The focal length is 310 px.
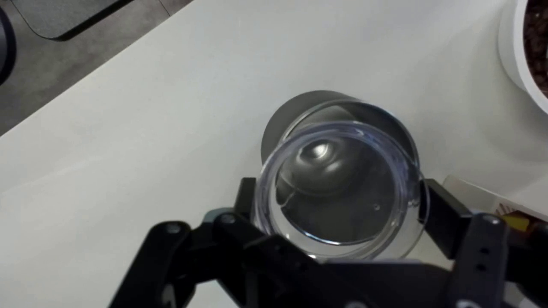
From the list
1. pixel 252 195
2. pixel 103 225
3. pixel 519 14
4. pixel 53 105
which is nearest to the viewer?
pixel 252 195

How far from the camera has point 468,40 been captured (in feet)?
0.856

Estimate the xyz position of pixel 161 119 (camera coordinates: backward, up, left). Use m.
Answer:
(-0.262, 0.029, 0.096)

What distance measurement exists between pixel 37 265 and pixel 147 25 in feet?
3.165

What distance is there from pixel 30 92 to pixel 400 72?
1.268m

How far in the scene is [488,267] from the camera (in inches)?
3.35

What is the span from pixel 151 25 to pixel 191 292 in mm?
1145

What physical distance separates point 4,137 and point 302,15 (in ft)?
0.867

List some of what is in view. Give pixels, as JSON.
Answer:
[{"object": "clear round plastic lid", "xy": [341, 192]}]

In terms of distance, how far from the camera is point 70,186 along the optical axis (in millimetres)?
269

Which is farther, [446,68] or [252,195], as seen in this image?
[446,68]

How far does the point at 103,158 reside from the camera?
0.872ft

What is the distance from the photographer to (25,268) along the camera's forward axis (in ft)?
0.923

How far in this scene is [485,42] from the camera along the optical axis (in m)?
0.262

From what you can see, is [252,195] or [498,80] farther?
[498,80]

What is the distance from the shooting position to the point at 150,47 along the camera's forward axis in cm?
25.1

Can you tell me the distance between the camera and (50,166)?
26.5 centimetres

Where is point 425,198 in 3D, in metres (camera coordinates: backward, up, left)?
(-0.138, -0.019, -0.065)
